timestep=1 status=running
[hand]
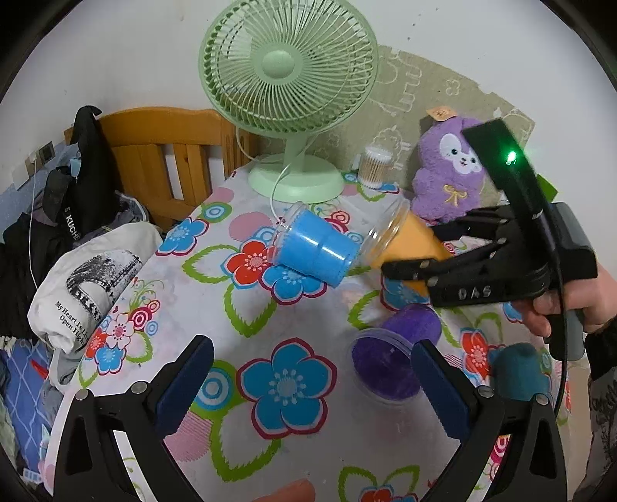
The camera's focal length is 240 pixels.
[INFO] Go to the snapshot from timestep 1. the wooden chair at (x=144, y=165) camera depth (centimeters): 54.1
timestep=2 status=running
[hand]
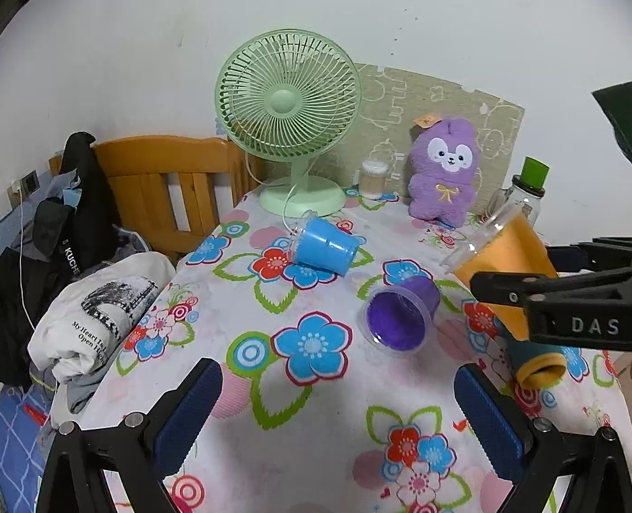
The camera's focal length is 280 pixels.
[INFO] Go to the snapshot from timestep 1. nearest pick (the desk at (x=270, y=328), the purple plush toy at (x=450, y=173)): desk
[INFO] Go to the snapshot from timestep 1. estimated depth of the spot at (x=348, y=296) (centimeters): 26.4
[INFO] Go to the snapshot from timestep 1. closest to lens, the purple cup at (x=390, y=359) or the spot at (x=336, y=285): purple cup at (x=390, y=359)
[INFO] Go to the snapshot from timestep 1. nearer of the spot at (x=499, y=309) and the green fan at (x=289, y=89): green fan at (x=289, y=89)
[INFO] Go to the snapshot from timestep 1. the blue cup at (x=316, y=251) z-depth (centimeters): 23.2
